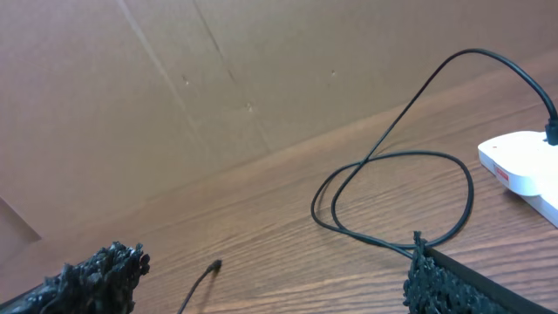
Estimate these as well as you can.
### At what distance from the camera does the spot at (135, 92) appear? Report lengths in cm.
63.4 cm

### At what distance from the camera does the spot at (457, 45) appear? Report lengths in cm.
51.8 cm

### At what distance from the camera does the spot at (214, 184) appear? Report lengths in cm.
64.8 cm

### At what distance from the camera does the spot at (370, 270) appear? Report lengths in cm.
28.8 cm

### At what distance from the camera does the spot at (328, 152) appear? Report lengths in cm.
54.0 cm

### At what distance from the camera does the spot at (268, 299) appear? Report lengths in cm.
31.4 cm

